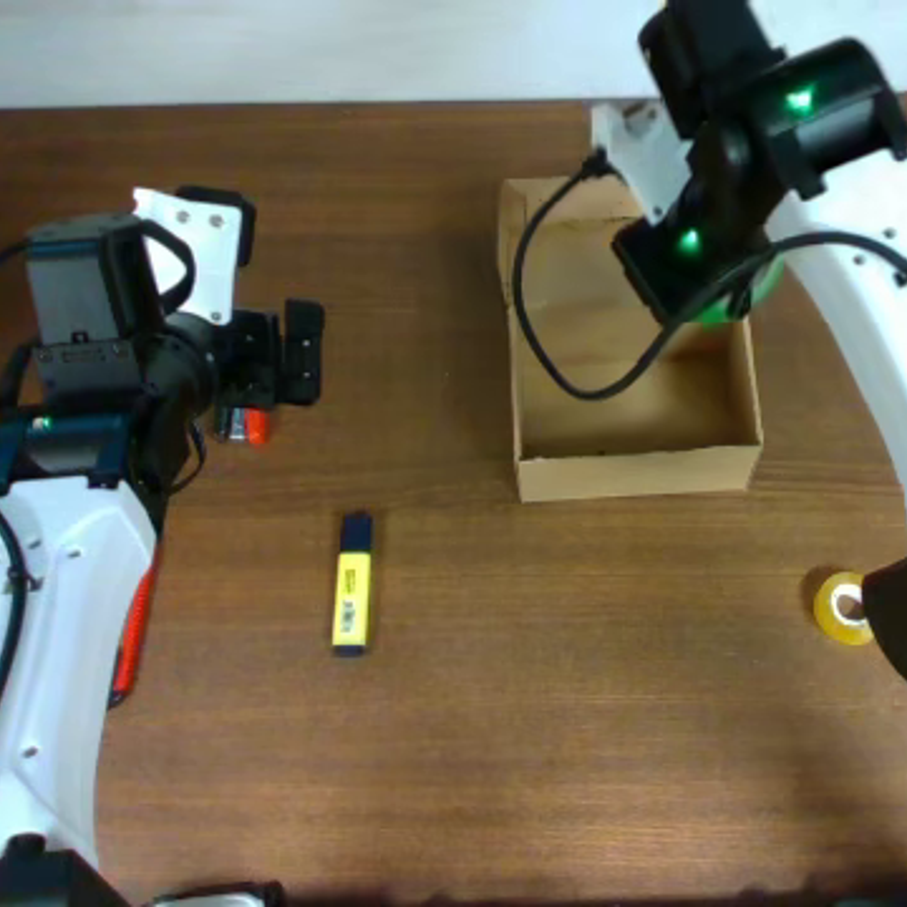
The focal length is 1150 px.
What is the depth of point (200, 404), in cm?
66.4
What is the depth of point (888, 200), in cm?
52.4
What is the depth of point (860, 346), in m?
0.537
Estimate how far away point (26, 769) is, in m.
0.430
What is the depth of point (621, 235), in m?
0.693
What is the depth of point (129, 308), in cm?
59.5
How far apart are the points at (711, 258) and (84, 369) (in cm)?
34.5
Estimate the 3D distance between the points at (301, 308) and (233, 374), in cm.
5.8
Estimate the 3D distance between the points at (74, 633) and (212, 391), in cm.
23.2
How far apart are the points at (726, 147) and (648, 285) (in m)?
0.163
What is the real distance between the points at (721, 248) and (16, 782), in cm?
43.7
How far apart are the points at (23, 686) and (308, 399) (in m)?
0.312
